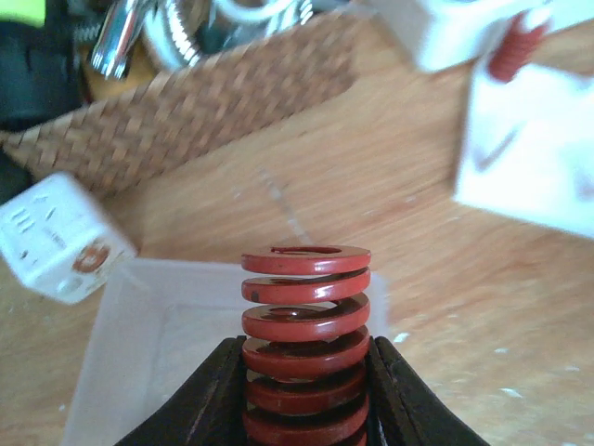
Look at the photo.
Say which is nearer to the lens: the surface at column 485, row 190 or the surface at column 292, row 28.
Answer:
the surface at column 292, row 28
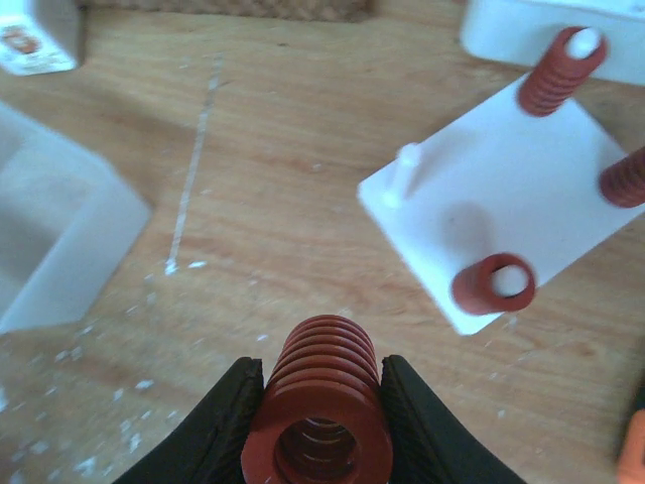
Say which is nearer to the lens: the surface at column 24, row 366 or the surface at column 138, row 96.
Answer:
the surface at column 24, row 366
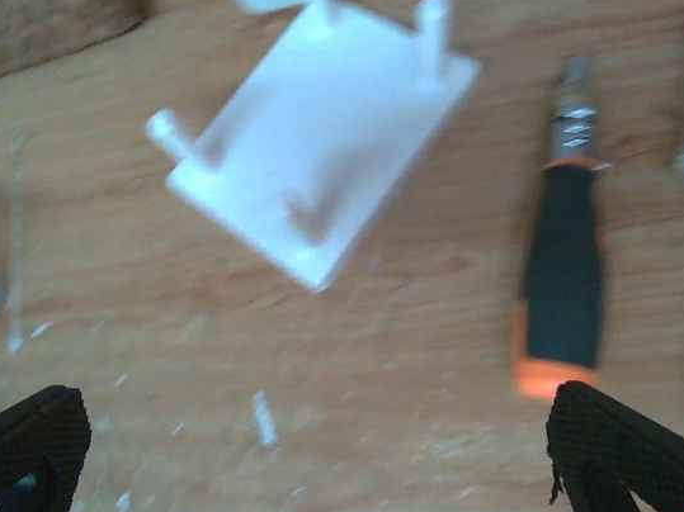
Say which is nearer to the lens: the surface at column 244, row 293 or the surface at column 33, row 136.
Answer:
the surface at column 244, row 293
